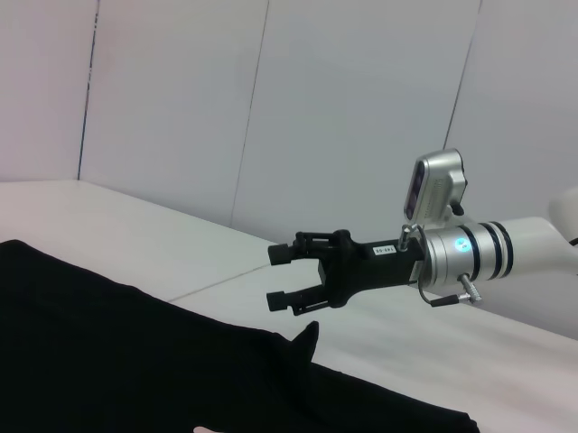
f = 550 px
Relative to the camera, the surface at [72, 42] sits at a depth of 105 centimeters.
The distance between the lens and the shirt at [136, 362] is 51 centimeters.
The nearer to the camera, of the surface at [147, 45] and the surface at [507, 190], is the surface at [507, 190].
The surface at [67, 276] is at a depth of 66 centimeters.
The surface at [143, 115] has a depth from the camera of 108 centimeters.
